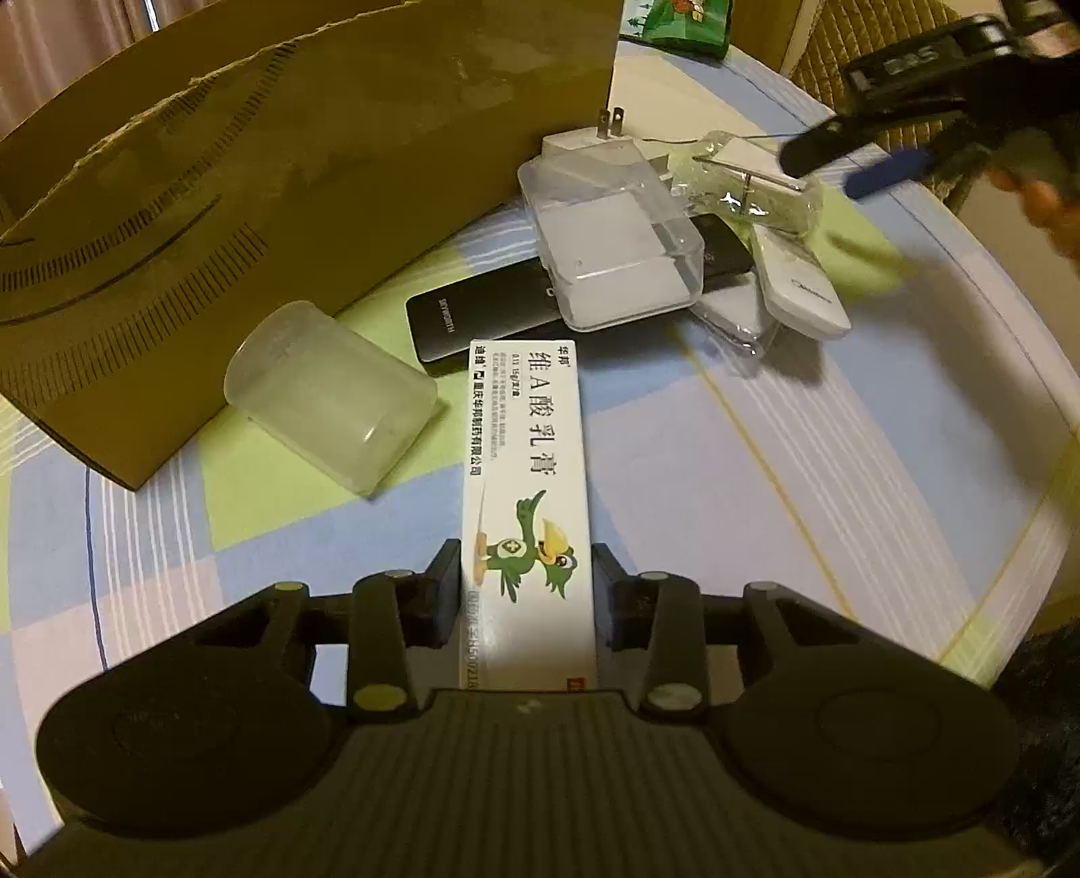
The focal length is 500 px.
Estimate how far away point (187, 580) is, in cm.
15.4
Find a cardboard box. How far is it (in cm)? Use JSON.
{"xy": [302, 172], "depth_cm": 14.8}
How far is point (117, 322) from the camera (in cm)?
12.2
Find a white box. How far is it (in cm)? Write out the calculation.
Pixel: (526, 547)
Opposite edges: (463, 515), (587, 515)
Size in the image = 587 - 463 = 124 px
Real size ~ 3.7 cm
Depth = focal length * real size / size in the image = 500 * 3.7 / 124 = 14.9 cm
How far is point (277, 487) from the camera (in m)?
0.17
